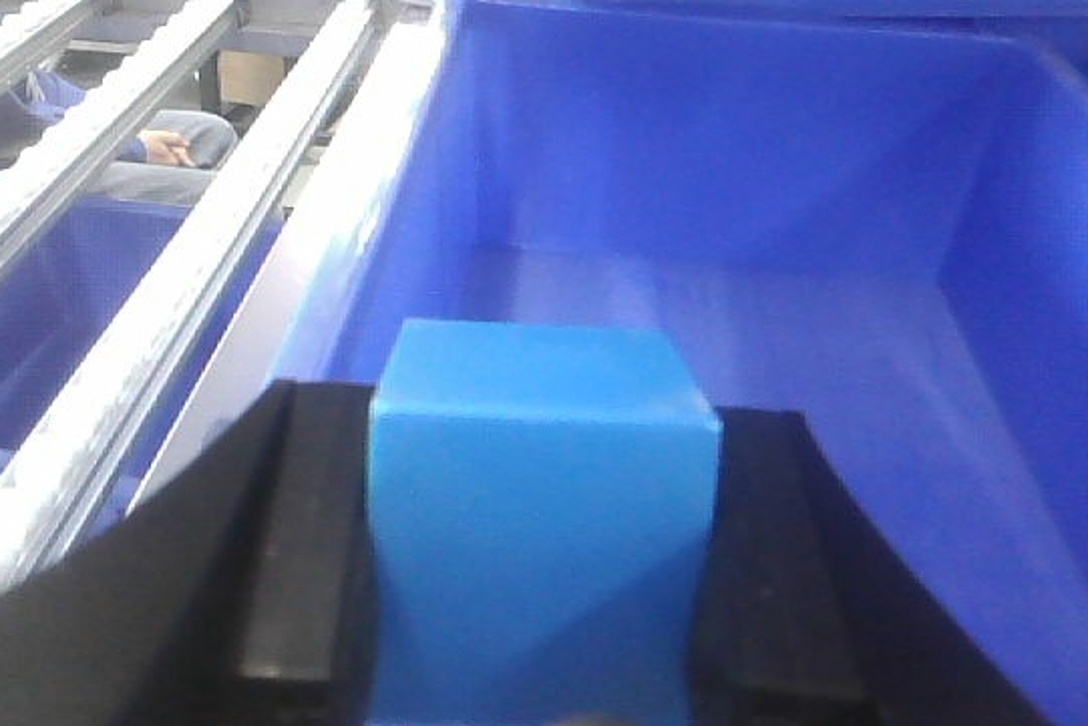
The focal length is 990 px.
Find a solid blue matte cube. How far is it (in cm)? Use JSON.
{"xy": [546, 457], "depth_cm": 9.3}
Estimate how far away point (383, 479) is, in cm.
9.4
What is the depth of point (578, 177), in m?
0.64
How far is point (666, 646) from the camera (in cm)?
9.9
